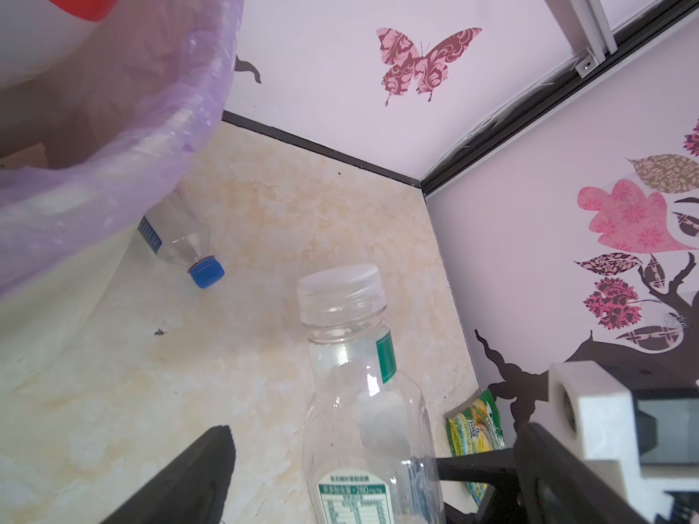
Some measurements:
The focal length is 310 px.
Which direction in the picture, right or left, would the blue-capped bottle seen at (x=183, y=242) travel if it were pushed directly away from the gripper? left
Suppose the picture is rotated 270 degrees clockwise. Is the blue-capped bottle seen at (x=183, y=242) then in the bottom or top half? bottom
